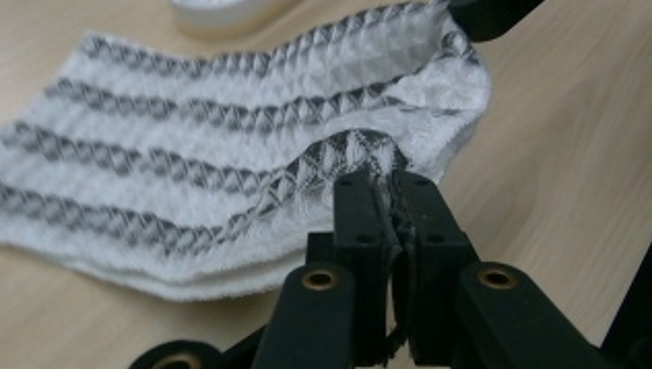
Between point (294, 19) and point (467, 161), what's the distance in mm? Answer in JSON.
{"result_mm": 159}
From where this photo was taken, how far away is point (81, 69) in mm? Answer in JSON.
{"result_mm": 280}
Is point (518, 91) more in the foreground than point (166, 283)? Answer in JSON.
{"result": false}
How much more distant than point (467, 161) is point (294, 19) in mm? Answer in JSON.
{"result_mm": 76}
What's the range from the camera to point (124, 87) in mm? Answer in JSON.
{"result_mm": 270}
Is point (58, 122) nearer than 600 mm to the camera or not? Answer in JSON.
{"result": true}
